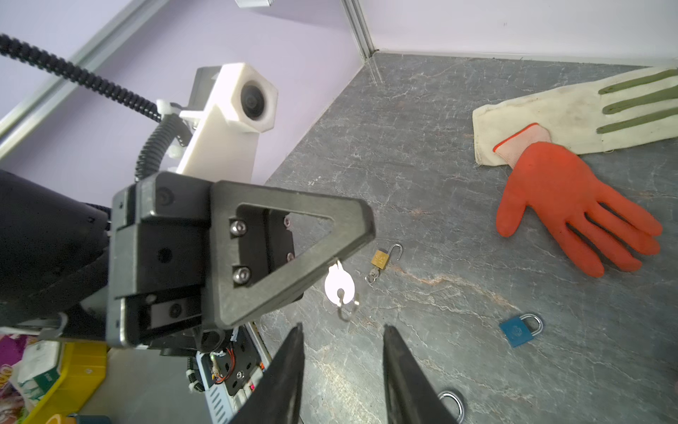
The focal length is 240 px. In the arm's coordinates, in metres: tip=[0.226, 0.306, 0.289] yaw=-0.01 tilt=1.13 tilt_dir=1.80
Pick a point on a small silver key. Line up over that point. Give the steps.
Small silver key: at (339, 285)
Going straight down, the gripper lands at: (440, 366)
Offset right in the picture ≈ 0.000 m
Offset up in the picture ≈ 0.021 m
Picture right, in the arm's axes = (cos(yaw), sin(yaw)) = (cos(-0.01), sin(-0.01)) = (1.000, -0.010)
Picture up, in the arm's axes = (-sin(yaw), cos(yaw)) = (0.010, 1.000)
Move = offset right × picture right + offset up × picture up = 0.000 × (1.000, -0.010) + 0.021 × (0.010, 1.000) = (0.000, 0.021) m
Target = tip + move = (0.226, 0.306) + (0.000, 0.021) = (0.226, 0.327) m
Distance to move = √(0.000² + 0.021²) = 0.021 m
Lined up to begin with (within 0.02 m)? 0.021 ≥ 0.02, so no
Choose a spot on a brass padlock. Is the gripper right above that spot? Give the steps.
Brass padlock: at (384, 258)
Going straight down, the gripper lands at: (440, 366)
Offset right in the picture ≈ -0.053 m
Offset up in the picture ≈ 0.142 m
Picture right, in the arm's axes = (cos(yaw), sin(yaw)) = (cos(-0.01), sin(-0.01)) = (1.000, -0.010)
Picture up, in the arm's axes = (-sin(yaw), cos(yaw)) = (0.010, 1.000)
Move = offset right × picture right + offset up × picture up = -0.053 × (1.000, -0.010) + 0.142 × (0.010, 1.000) = (-0.052, 0.143) m
Target = tip + move = (0.226, 0.306) + (-0.052, 0.143) = (0.174, 0.449) m
Distance to move = √((-0.052)² + 0.143²) = 0.152 m
Lined up (within 0.02 m)? 0.152 ≥ 0.02, so no
